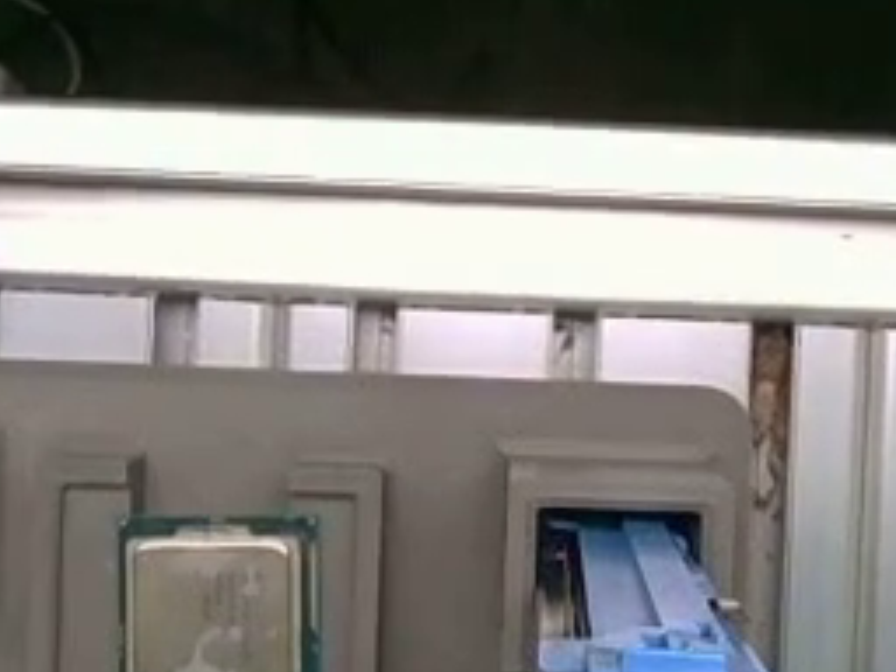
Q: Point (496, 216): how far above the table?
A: 0.0 inches.
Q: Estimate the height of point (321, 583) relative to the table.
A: 0.7 inches.
